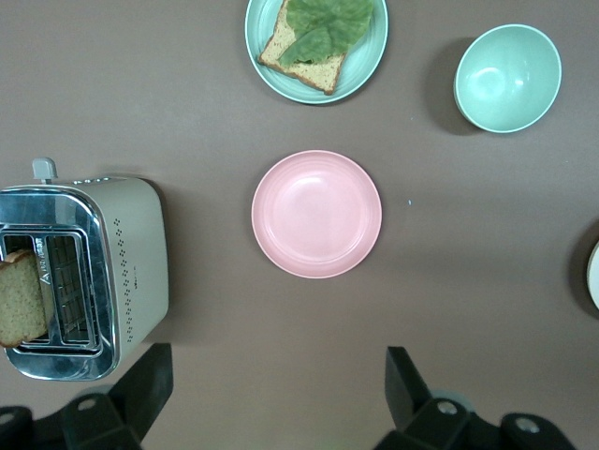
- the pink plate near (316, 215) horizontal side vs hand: right
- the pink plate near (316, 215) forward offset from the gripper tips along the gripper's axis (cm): 42
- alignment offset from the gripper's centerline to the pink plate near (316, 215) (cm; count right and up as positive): [3, 5]
